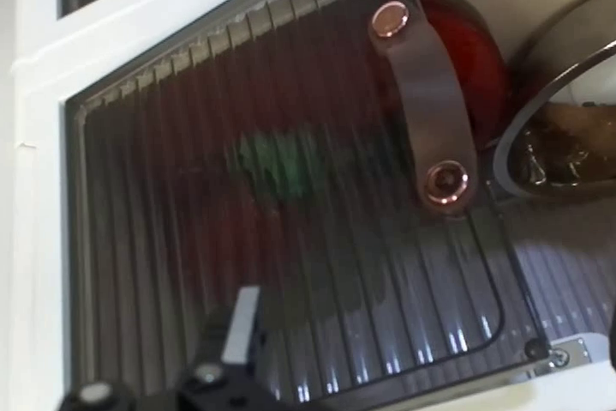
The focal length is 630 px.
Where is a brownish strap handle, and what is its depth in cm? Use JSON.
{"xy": [404, 38], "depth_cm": 25.4}
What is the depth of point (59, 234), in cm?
31.4
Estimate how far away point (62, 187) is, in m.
0.327
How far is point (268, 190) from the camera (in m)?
0.280
